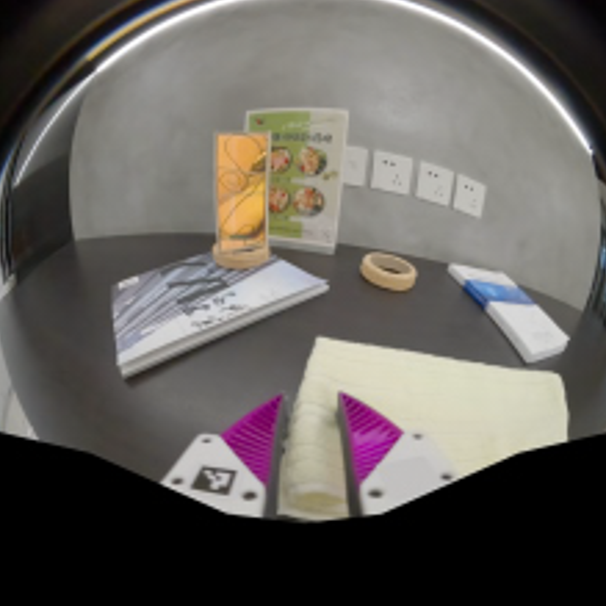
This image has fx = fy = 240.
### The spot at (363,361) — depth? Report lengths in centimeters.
24 centimeters, roughly.

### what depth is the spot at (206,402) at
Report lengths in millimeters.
The spot at (206,402) sits about 193 millimeters away.

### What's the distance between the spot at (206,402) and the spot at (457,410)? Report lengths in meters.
Around 0.23 meters.

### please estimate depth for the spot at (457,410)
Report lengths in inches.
It's roughly 7 inches from the lens.

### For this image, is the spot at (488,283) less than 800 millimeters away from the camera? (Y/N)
Y

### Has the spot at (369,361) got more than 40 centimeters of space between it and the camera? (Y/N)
N

